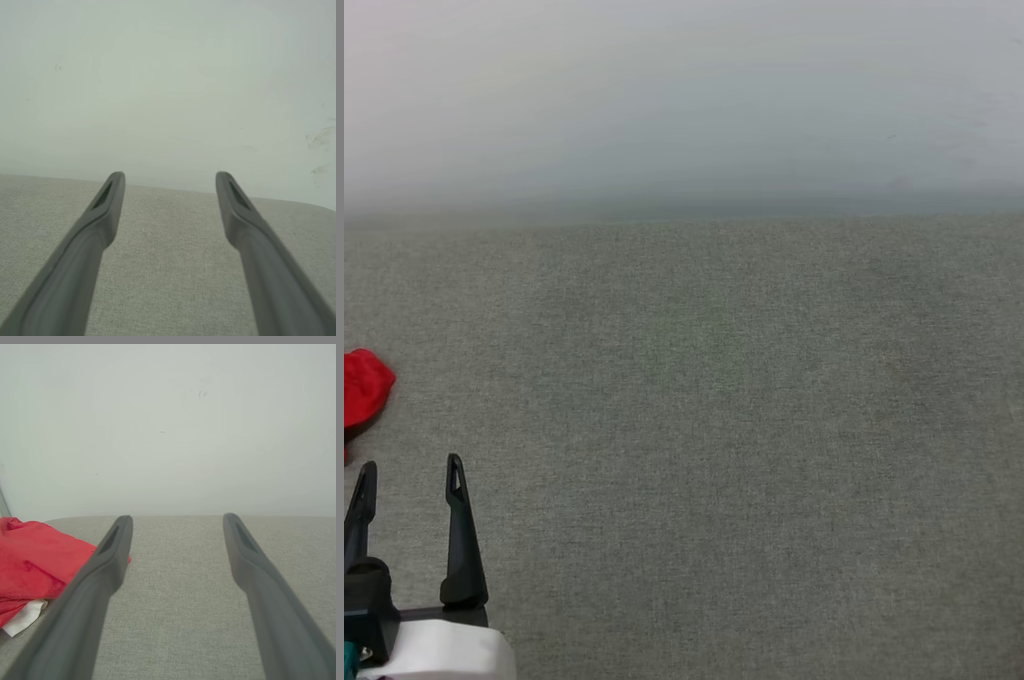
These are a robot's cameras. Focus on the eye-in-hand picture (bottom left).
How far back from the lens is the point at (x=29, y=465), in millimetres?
724 mm
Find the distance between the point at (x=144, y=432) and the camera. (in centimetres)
62.1 cm
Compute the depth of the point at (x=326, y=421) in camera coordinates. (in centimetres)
53.0 cm
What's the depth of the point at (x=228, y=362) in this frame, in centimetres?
51.4 cm
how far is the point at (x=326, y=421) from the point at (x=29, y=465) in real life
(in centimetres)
85.0 cm
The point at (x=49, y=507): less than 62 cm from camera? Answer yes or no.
no
